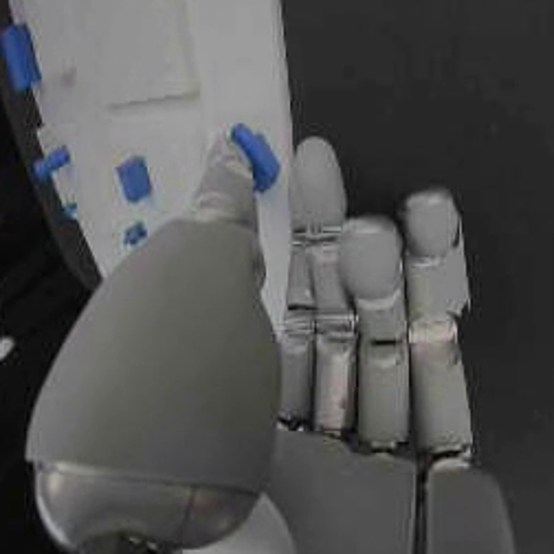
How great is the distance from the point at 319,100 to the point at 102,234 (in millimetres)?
322

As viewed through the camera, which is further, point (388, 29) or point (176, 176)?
point (176, 176)

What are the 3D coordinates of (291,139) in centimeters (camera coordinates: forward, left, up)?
(13.2, -0.7, 5.1)

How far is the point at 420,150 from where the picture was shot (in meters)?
0.10

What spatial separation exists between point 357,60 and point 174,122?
0.354 ft

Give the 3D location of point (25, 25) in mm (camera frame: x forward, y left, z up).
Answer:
(184, 246, 196)

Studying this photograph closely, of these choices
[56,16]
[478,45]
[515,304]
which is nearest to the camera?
[478,45]

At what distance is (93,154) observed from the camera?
23.9 centimetres

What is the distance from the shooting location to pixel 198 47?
12.5 cm

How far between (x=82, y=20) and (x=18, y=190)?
69.4 centimetres

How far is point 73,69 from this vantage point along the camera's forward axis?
7.54 inches

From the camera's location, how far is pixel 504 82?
0.07m

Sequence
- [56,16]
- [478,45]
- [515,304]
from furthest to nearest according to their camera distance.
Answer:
[56,16], [515,304], [478,45]

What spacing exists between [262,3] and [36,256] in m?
0.94

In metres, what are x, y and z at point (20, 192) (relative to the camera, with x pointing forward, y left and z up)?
(0.594, 0.675, 0.171)

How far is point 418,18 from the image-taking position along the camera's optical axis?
3.16 inches

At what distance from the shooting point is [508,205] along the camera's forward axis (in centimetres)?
9.4

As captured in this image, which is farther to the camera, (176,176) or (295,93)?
(176,176)

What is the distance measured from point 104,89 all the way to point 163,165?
0.07 metres

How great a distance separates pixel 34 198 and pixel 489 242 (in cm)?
93.4

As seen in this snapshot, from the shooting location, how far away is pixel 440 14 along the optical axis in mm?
76

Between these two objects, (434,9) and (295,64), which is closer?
(434,9)

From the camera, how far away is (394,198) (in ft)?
0.40
